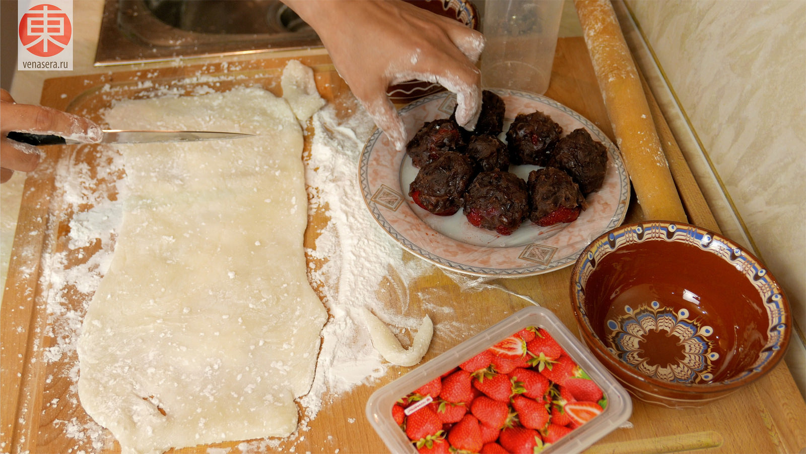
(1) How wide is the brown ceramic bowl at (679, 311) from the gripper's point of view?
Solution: ~16.3 centimetres
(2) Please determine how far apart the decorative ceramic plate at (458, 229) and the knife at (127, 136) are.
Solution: ~31.0 centimetres
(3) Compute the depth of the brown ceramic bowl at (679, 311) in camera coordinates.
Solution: ~51.1 centimetres
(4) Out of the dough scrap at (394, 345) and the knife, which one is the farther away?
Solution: the knife
